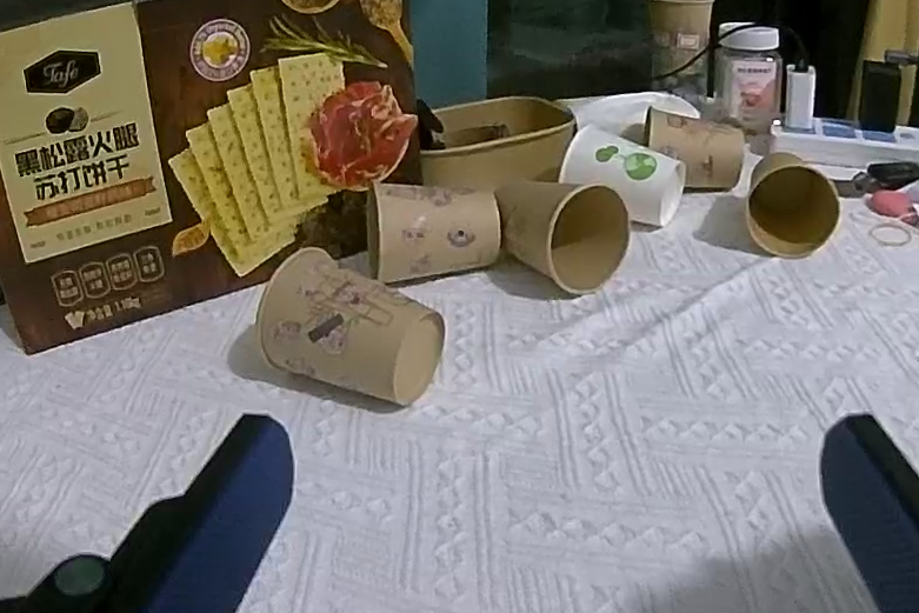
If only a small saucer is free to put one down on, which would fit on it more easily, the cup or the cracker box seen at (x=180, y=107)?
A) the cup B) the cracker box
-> A
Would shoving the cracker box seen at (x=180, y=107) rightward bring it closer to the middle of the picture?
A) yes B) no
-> A
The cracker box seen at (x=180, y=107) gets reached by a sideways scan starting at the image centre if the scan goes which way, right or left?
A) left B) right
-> A
